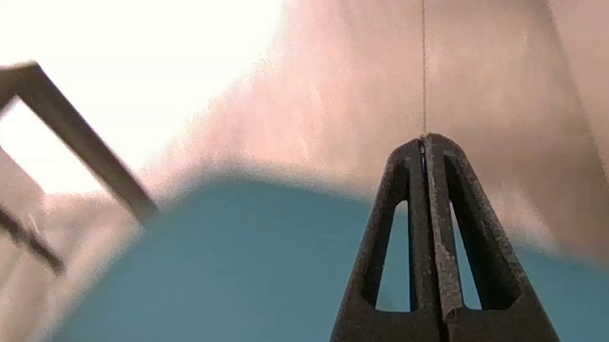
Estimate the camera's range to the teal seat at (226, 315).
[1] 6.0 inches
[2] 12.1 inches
2
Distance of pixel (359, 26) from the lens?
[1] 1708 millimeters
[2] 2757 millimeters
1
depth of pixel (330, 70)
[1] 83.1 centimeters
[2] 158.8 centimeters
2
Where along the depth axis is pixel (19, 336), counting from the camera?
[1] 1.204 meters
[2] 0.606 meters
1
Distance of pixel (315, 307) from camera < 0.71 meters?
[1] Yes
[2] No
1
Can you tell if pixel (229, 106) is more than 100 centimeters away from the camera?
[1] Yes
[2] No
1
